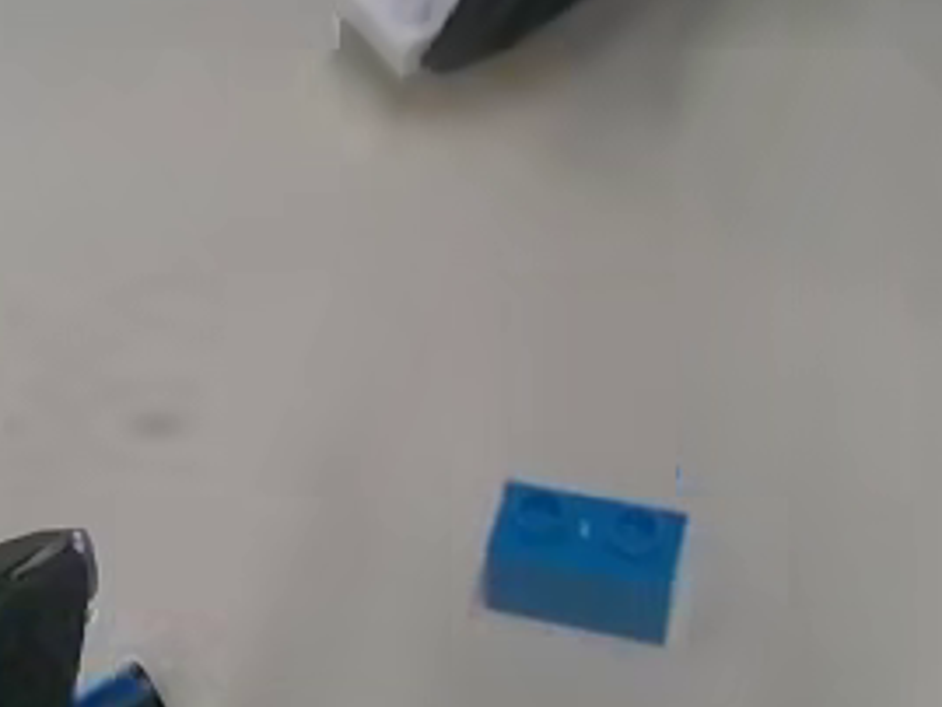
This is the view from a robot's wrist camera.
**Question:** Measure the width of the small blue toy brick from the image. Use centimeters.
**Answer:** 3.1

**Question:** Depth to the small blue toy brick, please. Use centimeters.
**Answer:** 23.0

